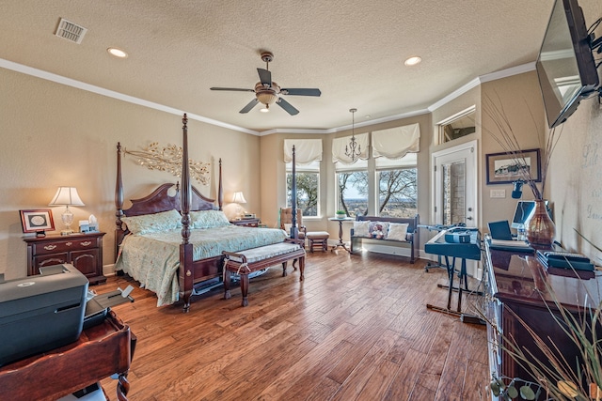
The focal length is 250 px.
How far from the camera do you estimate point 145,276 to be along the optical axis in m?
3.25

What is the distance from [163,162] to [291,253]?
3040 mm

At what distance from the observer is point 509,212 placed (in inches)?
136

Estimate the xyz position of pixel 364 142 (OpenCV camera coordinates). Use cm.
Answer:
(144, -133, 576)

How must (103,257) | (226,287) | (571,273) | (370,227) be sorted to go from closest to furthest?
1. (571,273)
2. (226,287)
3. (103,257)
4. (370,227)

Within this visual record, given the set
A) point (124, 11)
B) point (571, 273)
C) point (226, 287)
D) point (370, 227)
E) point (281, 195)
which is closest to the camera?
point (571, 273)

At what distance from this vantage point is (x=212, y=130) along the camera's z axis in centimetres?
556

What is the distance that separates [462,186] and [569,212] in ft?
7.17

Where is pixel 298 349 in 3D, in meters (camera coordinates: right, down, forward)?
(-0.02, 1.25, 2.12)

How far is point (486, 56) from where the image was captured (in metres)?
3.09

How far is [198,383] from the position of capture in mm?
1750

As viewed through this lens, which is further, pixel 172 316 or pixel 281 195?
pixel 281 195

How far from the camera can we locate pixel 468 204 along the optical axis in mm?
3965

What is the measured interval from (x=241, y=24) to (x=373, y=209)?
4.45 meters

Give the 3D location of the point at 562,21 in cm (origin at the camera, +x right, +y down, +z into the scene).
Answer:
(141, -97, 137)

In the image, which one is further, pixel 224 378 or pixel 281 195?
pixel 281 195

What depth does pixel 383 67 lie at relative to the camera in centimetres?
330

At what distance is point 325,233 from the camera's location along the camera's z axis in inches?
228

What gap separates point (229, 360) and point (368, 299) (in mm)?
1777

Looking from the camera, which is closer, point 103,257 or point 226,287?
point 226,287

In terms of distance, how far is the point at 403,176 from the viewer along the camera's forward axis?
5461mm

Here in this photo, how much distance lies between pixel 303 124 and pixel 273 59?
287 cm

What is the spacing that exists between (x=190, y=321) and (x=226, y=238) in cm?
113
